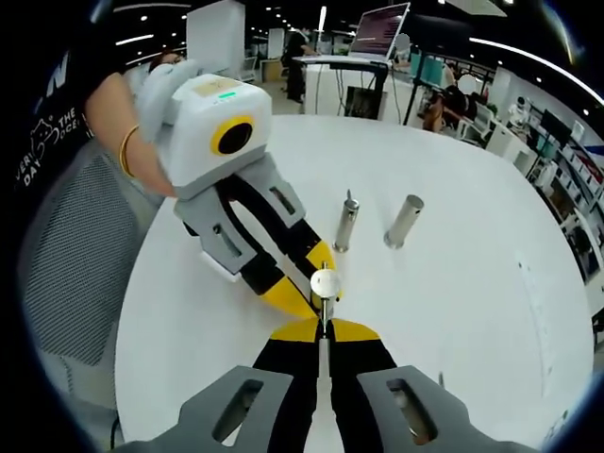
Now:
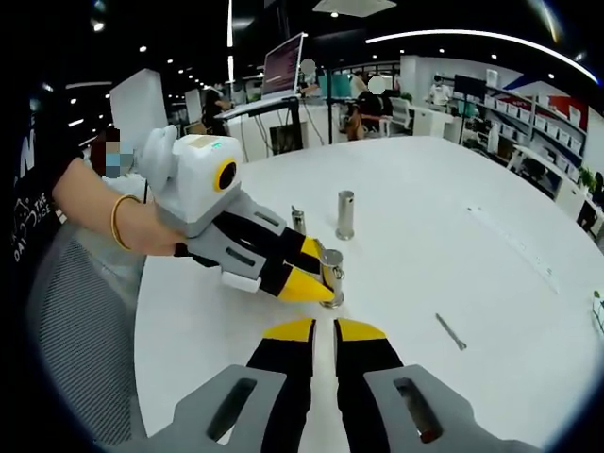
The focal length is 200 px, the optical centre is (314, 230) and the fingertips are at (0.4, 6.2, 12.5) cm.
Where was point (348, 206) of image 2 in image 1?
[411, 216]
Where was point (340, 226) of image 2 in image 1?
[392, 231]
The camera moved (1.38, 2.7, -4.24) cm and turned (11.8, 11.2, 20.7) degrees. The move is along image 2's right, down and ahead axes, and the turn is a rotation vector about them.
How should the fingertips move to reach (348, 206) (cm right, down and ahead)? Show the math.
Match in image 1: (411, 216)
Lens distortion: too large to triangulate
Estimated depth ≈ 23.8 cm
Right of the camera = (x − centre x) × depth ÷ focal length = (348 − 314) × 23.8 ÷ 200 = 4.0 cm
Down from the camera = (y − centre y) × depth ÷ focal length = (206 − 230) × 23.8 ÷ 200 = -2.9 cm
From the fingertips = (right, down, depth) − fingertips = (4.0, -2.9, 23.8) − (0.4, 6.2, 12.5) = (3.6, -9.1, 11.3) cm
Between the fingers? no
